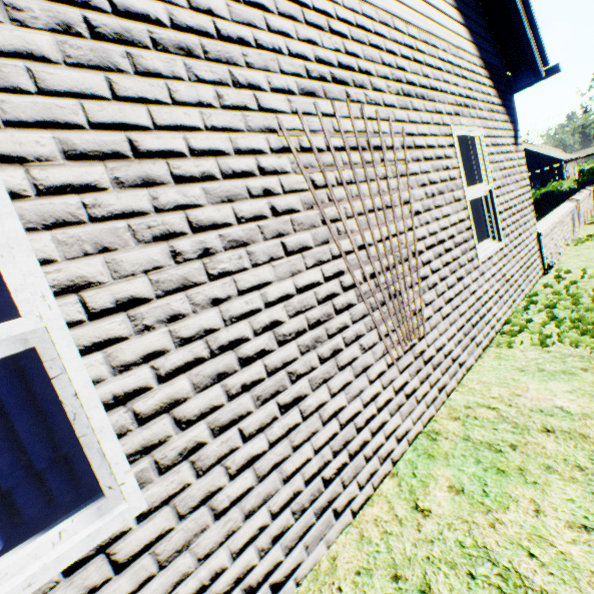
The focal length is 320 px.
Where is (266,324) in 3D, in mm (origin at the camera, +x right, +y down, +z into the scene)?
(-163, 152, 1747)

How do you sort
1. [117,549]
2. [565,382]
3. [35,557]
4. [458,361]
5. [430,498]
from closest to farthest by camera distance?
[35,557]
[117,549]
[430,498]
[565,382]
[458,361]

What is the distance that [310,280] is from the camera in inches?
78.3

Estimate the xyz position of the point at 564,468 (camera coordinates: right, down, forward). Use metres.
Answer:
(1.62, 1.04, 1.88)

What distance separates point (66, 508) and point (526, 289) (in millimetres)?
6671

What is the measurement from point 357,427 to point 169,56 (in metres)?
2.32

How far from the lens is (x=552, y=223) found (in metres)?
6.43

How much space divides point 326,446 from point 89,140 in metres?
1.94

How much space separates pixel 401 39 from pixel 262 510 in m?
3.94

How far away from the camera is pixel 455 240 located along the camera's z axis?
3454mm

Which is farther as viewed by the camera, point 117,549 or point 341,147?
point 341,147

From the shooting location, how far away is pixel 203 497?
1.43 meters

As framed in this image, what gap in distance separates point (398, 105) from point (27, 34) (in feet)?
8.67

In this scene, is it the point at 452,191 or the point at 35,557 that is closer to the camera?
the point at 35,557

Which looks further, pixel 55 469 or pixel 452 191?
pixel 452 191

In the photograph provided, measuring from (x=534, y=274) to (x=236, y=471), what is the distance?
603cm

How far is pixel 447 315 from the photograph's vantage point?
3.18 metres

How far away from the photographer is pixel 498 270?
428cm

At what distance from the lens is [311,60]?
2.18 m

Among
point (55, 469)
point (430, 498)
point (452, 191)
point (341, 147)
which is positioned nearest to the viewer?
point (55, 469)

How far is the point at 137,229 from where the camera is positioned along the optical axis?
4.48ft

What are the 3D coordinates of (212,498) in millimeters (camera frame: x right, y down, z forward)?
(-387, 930, 1456)

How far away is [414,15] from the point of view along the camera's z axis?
10.7 feet
